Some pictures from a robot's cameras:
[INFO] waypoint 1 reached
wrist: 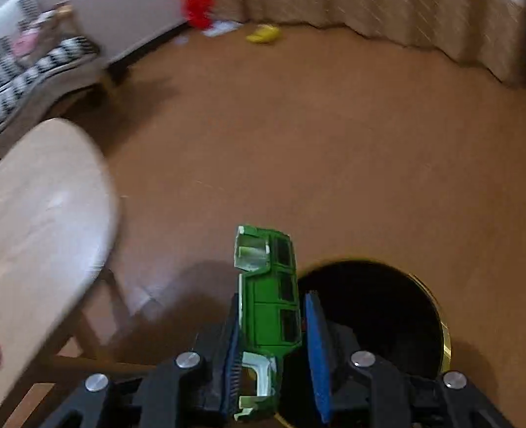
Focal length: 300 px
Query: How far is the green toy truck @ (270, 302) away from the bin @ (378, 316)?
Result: 40.5cm.
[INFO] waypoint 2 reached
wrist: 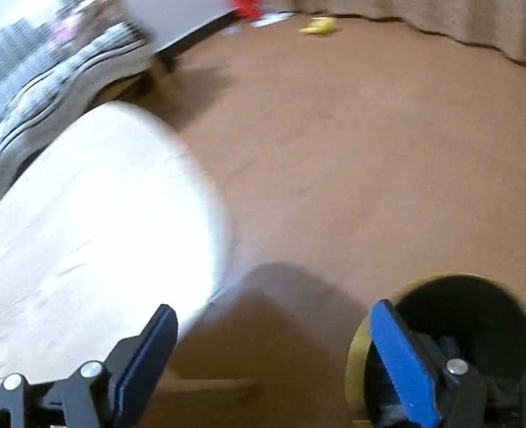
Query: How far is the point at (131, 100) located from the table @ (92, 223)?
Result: 153.5cm.
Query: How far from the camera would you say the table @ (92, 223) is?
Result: 26.9cm.
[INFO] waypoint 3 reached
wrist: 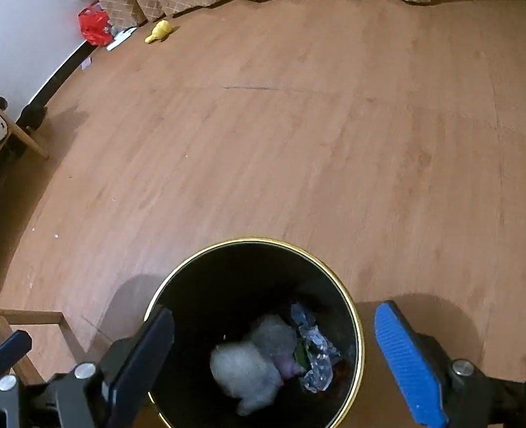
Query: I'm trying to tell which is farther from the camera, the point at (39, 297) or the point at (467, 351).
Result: The point at (39, 297).
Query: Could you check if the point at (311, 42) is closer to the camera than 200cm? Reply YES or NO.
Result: YES.
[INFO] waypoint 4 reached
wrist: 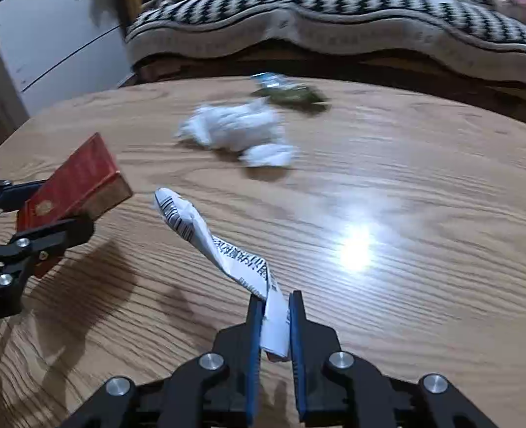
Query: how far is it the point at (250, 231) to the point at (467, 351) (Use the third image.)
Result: 48.7cm.
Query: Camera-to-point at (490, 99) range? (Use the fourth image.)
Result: 68.4cm.
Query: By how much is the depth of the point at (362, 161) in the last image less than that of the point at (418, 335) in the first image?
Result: 12.8cm.
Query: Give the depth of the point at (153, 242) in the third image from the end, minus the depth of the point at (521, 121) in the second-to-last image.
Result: -32.2cm.
